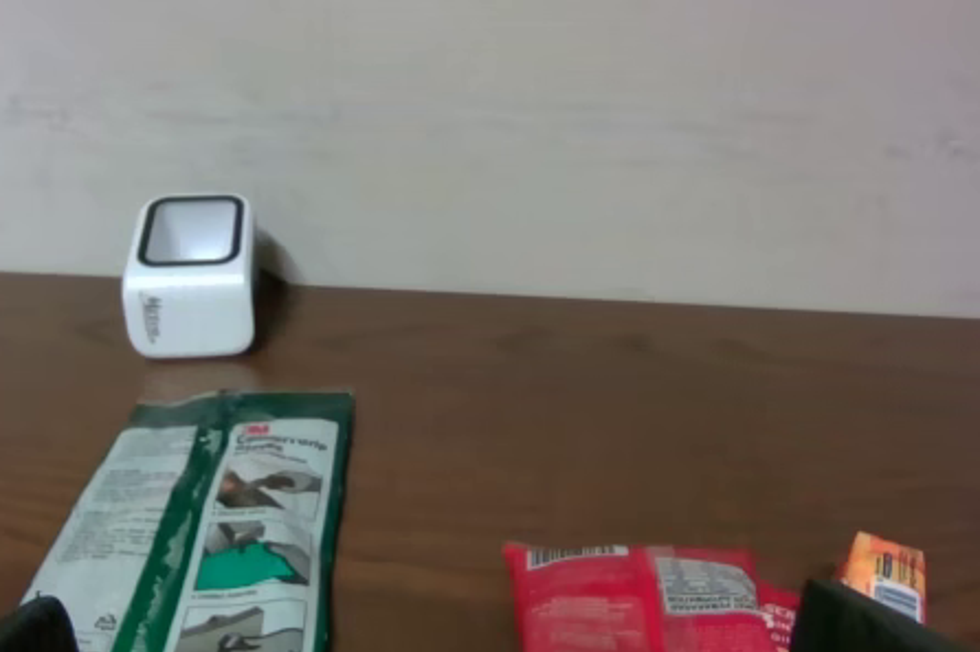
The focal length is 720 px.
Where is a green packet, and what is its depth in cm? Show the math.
Location: (185, 571)
Edge pixels: (29, 591), (326, 591)
Size in pixels = 326 − 29 = 297 px
True size ≈ 12.8 cm
Depth = focal length × true size ÷ size in pixels = 720 × 12.8 ÷ 297 = 31.0 cm
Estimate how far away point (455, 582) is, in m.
0.330
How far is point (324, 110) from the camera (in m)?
0.540
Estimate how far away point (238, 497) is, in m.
0.354
